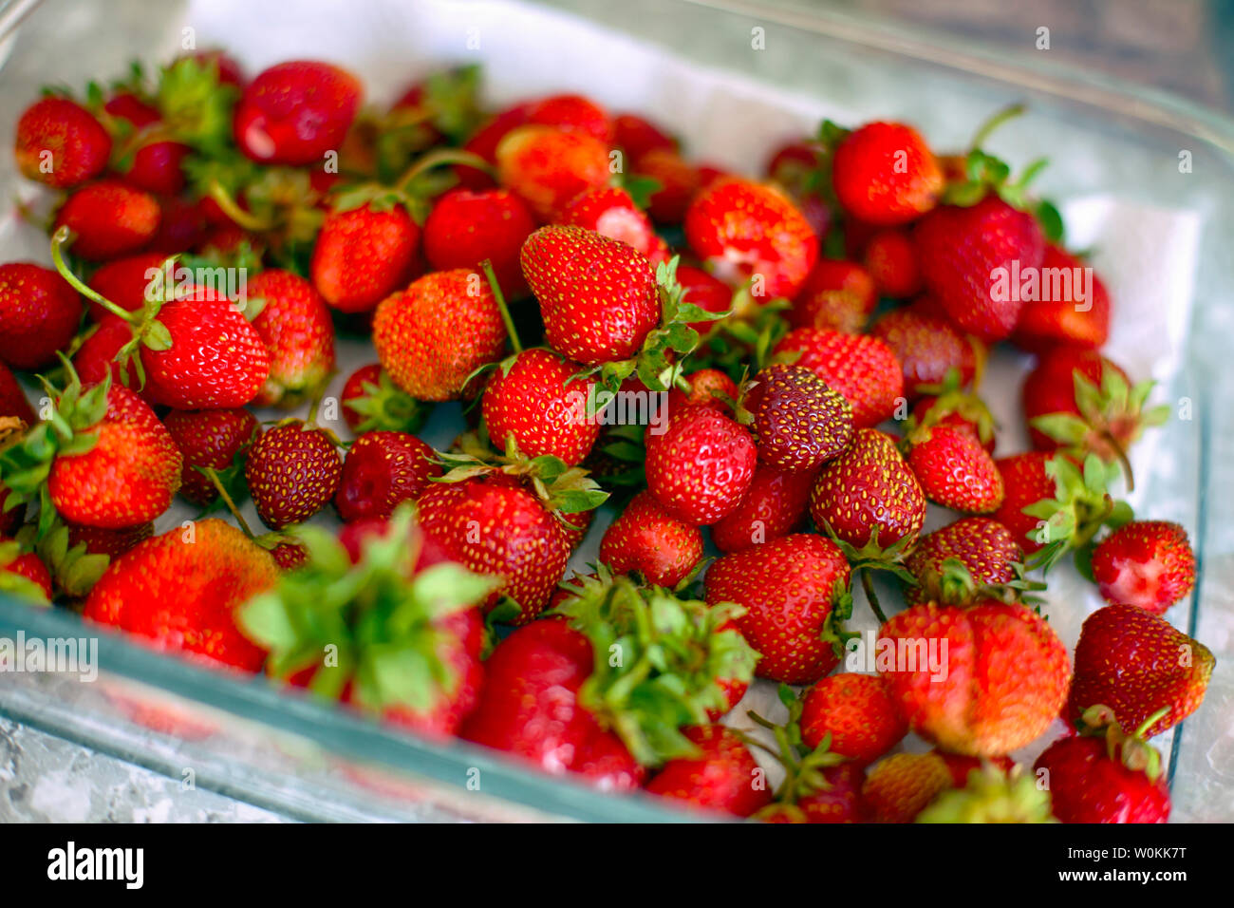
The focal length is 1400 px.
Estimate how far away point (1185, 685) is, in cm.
24.2
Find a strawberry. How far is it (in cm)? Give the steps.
Pixel: (378, 628)
Endpoints: (270, 591), (481, 668)
Size in pixels = √((481 − 270)² + (668 − 591)²) = 225 px
Real size ≈ 3.2 cm
Distance = focal length × real size ÷ size in pixels = 1400 × 3.2 ÷ 225 = 19.9 cm
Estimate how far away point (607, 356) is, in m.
0.24
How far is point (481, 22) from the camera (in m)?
0.33
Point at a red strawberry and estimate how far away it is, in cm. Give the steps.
Pixel: (188, 592)
Endpoints: (86, 599), (276, 579)
Size in pixels = √((276 − 86)² + (599 − 579)²) = 191 px
Real size ≈ 3.1 cm
Distance = focal length × real size ÷ size in pixels = 1400 × 3.1 ÷ 191 = 22.7 cm
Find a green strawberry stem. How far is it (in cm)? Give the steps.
Pixel: (501, 305)
Endpoints: (484, 259), (519, 352)
Size in pixels = √((519 − 484)² + (352 − 259)²) = 99 px
Real size ≈ 1.8 cm
Distance = focal length × real size ÷ size in pixels = 1400 × 1.8 ÷ 99 = 25.5 cm
